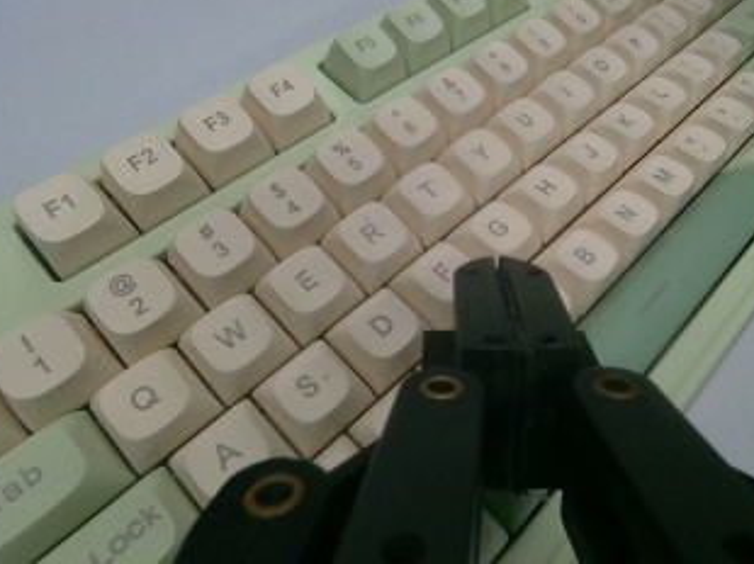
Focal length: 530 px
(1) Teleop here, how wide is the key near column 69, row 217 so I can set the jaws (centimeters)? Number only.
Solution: 1.7
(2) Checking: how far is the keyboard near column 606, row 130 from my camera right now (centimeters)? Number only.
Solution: 15.0
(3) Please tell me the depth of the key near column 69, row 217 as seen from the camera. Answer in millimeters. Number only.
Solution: 111
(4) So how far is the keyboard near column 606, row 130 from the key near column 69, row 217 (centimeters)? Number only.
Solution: 13.5
